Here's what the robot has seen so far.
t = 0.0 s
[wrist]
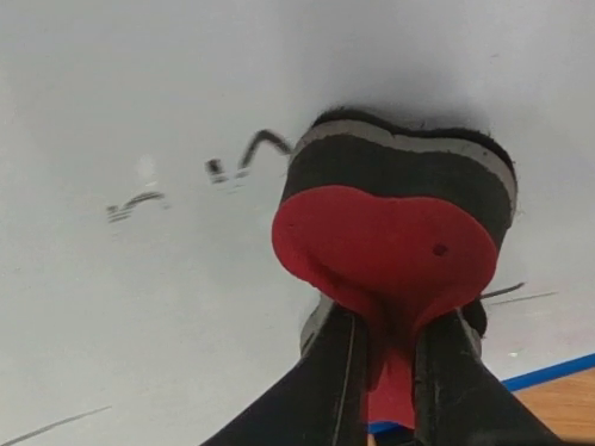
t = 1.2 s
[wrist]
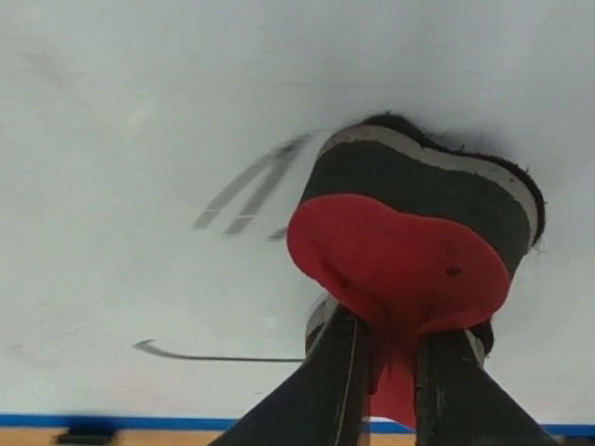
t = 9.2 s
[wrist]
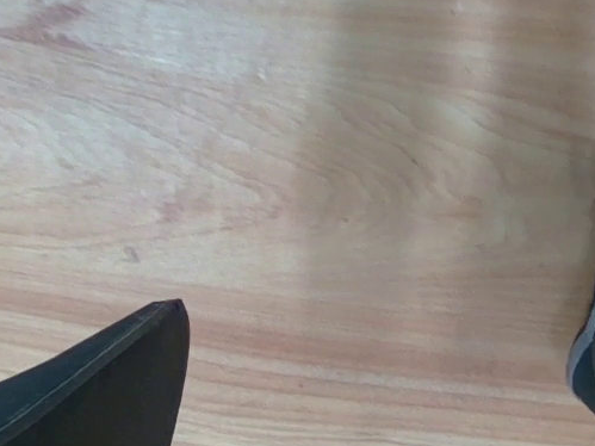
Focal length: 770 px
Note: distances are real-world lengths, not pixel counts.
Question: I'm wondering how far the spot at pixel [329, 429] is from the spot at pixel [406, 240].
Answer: That's roughly 6.3cm.

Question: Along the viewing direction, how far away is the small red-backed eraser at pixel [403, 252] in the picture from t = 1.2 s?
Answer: It's 12.1cm away.

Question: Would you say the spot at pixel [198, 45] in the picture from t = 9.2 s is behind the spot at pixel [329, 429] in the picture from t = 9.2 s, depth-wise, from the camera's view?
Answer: No

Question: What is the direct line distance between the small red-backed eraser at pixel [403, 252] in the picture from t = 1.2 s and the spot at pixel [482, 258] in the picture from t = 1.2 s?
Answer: The distance is about 1.2cm.

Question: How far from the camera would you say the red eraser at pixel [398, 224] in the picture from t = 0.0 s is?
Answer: 11.3cm from the camera.

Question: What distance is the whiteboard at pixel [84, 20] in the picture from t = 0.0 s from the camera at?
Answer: It's roughly 11.7cm from the lens.

